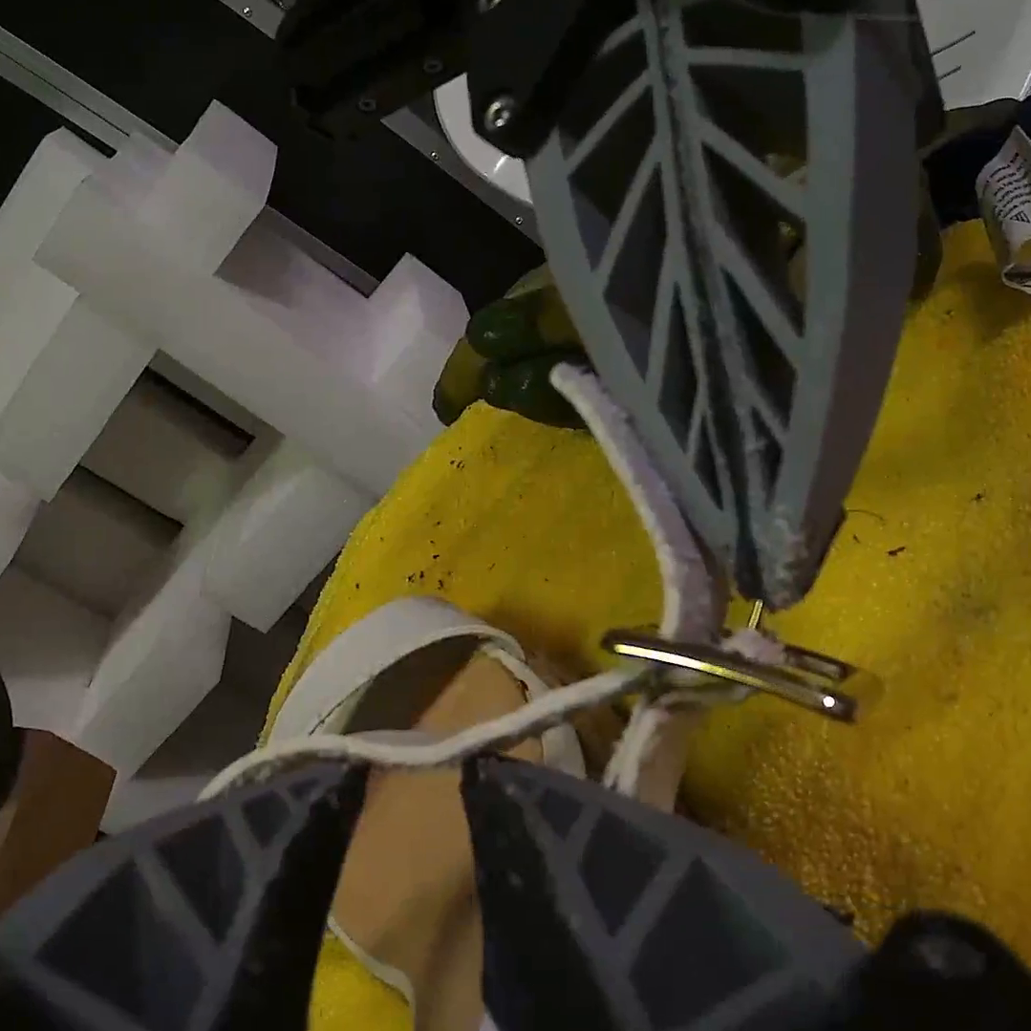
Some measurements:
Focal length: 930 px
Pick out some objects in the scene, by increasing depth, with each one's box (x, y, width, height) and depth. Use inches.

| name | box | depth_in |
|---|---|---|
| white foam block | [135, 102, 141, 170] | 31.4 |
| white foam block | [42, 201, 392, 292] | 32.3 |
| white foam block | [362, 255, 106, 162] | 36.2 |
| white foam block | [199, 441, 173, 189] | 37.4 |
| white foam block | [68, 558, 161, 216] | 41.3 |

